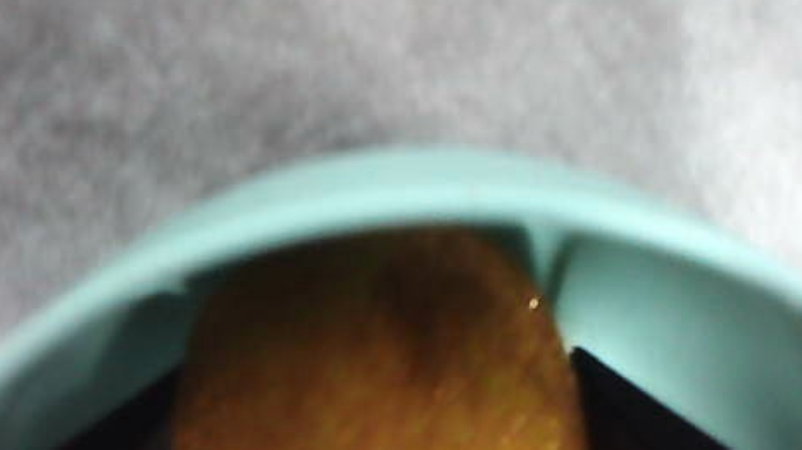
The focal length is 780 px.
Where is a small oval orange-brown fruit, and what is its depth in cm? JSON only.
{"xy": [380, 433], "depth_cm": 8.6}
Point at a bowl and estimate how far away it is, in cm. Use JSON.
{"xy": [694, 314], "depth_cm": 13.5}
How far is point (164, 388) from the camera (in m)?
0.107
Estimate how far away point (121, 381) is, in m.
0.124
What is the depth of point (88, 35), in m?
0.113
